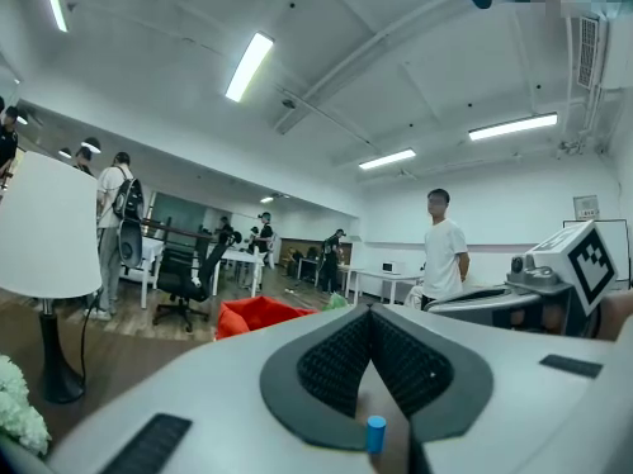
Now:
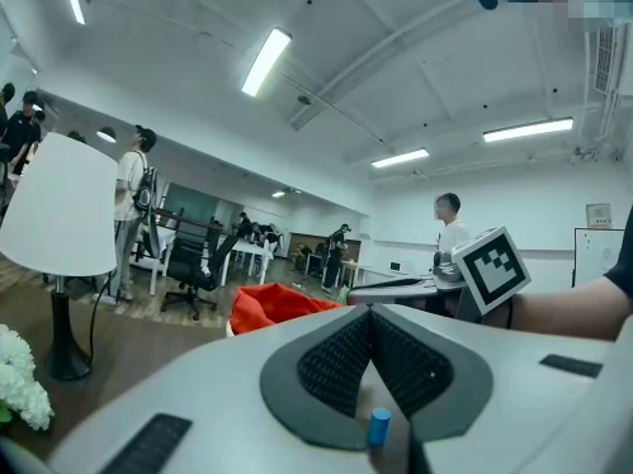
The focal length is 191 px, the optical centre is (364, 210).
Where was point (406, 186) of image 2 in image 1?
[394, 187]
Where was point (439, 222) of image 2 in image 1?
[429, 220]
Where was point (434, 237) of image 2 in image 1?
[422, 237]
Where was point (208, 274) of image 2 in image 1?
[199, 284]
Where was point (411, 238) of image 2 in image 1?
[402, 238]
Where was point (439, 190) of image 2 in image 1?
[428, 189]
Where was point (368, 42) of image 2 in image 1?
[351, 44]
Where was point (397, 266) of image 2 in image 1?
[389, 267]
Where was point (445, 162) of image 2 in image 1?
[432, 162]
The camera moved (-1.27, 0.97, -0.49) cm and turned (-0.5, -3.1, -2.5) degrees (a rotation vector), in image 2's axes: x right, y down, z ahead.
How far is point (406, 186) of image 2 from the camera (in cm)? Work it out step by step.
Same point in image 1: (394, 187)
Lens distortion: small
With the camera's turn undone = (394, 187) rotated by (0.5, 3.1, 2.5) degrees = (406, 187)
Disparity in y = 187 − 186 = 1 px, too small to triangulate
Depth by eye ≈ 478.2 cm
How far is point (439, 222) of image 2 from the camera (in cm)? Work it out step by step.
Same point in image 1: (429, 220)
Lens distortion: small
With the camera's turn undone = (429, 220) rotated by (0.5, 3.1, 2.5) degrees = (440, 222)
Disparity in x = 440 − 439 = 1 px, too small to triangulate
Depth by eye ≈ 398.4 cm
